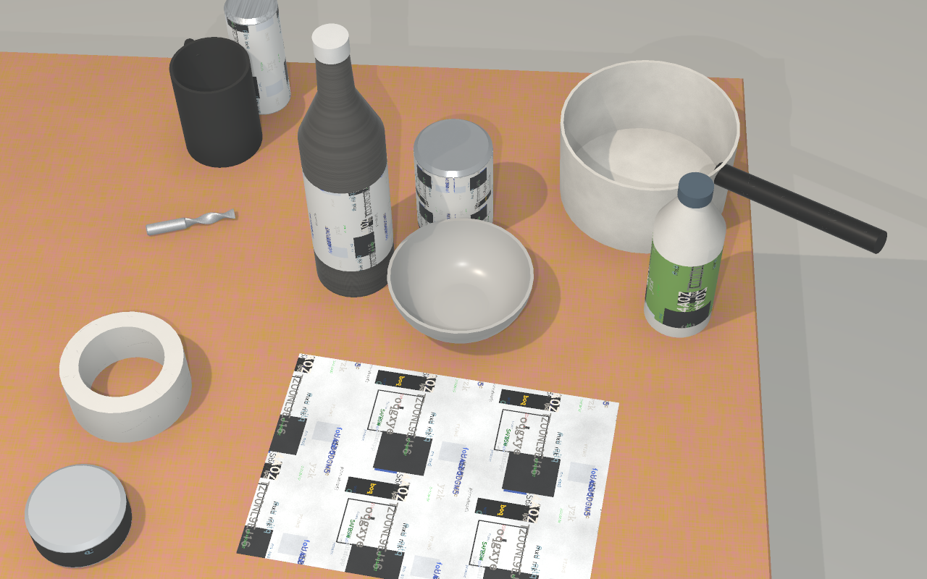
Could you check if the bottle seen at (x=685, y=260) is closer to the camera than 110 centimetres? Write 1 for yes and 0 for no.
0
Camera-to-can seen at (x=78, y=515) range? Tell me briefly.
About 133 centimetres from the camera.
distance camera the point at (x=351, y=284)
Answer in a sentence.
I'd say 149 centimetres.
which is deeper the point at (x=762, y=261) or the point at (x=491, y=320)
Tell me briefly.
Looks like the point at (x=762, y=261).
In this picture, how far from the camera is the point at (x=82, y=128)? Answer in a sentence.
I'd say 164 centimetres.
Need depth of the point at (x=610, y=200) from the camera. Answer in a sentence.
The camera is 148 centimetres from the point at (x=610, y=200).
